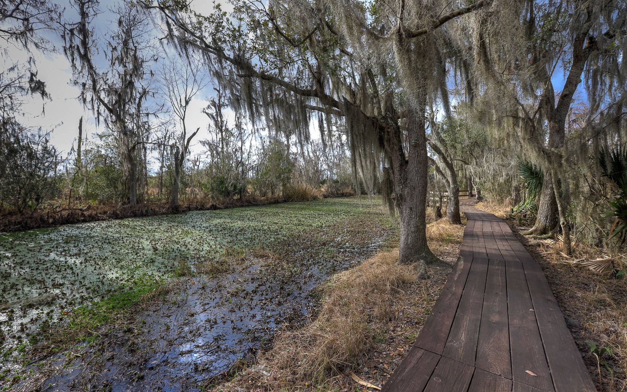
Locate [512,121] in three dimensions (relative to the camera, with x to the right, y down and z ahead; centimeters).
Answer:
(473, -178, 567)

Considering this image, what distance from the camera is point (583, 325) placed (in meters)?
2.07

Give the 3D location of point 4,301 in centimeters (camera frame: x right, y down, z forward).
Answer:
(-390, 133, 303)

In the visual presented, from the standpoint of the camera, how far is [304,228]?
7893mm

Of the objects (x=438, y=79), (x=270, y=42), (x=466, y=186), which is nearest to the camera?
(x=438, y=79)

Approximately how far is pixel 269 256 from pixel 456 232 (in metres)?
4.94

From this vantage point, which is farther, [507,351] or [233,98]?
[233,98]

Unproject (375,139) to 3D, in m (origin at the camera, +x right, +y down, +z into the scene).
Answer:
(1.08, -0.97, 4.12)

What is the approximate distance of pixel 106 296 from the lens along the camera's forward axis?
3.25m

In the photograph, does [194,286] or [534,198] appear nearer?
[194,286]

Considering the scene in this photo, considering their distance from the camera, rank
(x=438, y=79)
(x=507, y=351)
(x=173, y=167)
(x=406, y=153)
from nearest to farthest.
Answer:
1. (x=507, y=351)
2. (x=438, y=79)
3. (x=406, y=153)
4. (x=173, y=167)

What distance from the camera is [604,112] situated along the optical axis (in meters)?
3.50

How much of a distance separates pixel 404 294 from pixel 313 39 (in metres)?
4.04

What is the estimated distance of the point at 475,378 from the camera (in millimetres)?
1452

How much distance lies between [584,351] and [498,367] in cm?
83

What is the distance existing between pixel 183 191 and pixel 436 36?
15279 mm

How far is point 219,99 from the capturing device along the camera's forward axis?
47.1 ft

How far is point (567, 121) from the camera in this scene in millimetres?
7881

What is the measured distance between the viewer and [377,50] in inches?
121

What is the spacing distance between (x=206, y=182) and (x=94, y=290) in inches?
494

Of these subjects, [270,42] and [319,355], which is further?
[270,42]

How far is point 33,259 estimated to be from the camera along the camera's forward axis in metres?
4.52

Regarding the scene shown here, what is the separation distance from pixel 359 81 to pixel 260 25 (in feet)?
6.67
